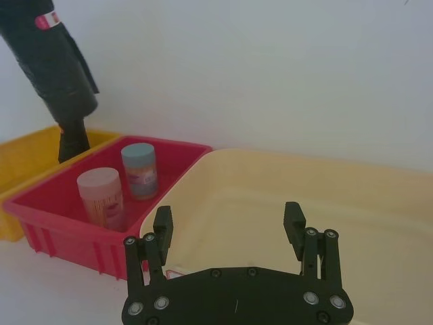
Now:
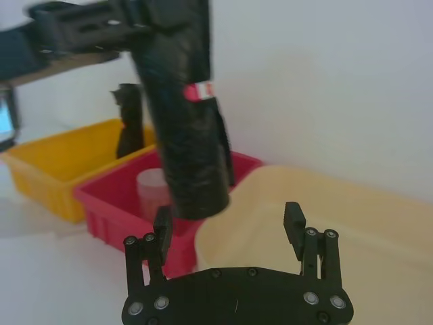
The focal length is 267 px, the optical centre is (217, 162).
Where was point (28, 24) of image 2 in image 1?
out of view
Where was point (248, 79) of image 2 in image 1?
[186, 65]
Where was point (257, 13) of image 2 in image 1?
out of view
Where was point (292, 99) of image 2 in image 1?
[232, 80]
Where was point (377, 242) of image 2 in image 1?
[330, 208]
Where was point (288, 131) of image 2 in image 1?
[233, 112]
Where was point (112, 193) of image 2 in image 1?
[54, 201]
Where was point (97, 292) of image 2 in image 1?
[44, 309]
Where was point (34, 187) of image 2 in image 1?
out of view
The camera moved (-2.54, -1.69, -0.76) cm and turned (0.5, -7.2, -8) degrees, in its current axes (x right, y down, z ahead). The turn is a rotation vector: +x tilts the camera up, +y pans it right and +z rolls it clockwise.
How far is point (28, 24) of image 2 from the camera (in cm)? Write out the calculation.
Same point in image 1: out of view, so can't triangulate
Depth by eye ≈ 14.2 cm
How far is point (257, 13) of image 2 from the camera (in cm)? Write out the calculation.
Same point in image 1: out of view, so can't triangulate
Depth by eye ≈ 38.4 cm
